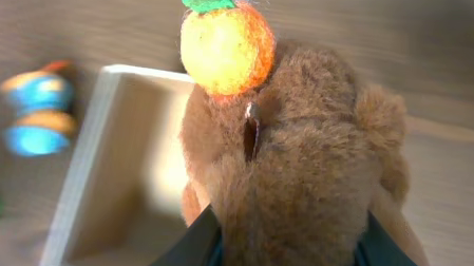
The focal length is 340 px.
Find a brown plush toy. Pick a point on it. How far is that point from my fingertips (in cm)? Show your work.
Where the fingertips would meet: pixel (283, 212), depth: about 9.5 cm
Brown plush toy: pixel (292, 139), depth: about 7.6 cm
Ahead = object depth - fingertip depth = 7.6 - 9.5 = -1.9 cm
Right of the fingertips: about 0.2 cm
Down from the fingertips: about -2.3 cm
Straight-line distance = sqrt(ahead^2 + right^2 + down^2) = sqrt((-1.9)^2 + 0.2^2 + (-2.3)^2) = 3.0 cm
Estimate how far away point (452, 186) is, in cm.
33.3
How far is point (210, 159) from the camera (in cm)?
8.1
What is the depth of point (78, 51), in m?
0.460
